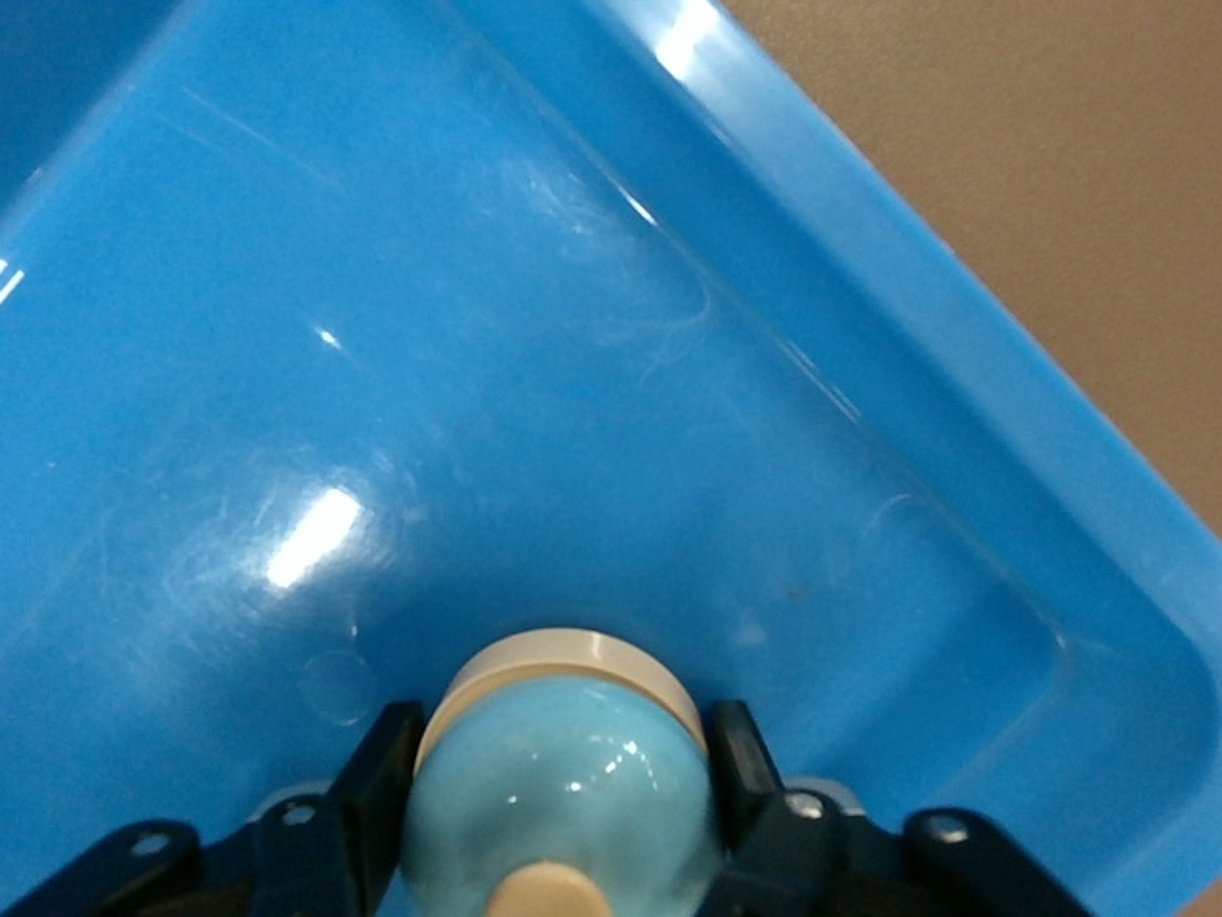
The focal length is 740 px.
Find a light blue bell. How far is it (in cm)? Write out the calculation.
Position in the image: (562, 774)
Edges: (415, 771), (711, 771)
Apparent size = 711 - 415 = 296 px
Actual size: about 5.1 cm
Depth = focal length * actual size / apparent size = 740 * 5.1 / 296 = 12.7 cm
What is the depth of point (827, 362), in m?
0.139
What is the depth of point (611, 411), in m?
0.146
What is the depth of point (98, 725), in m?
0.154
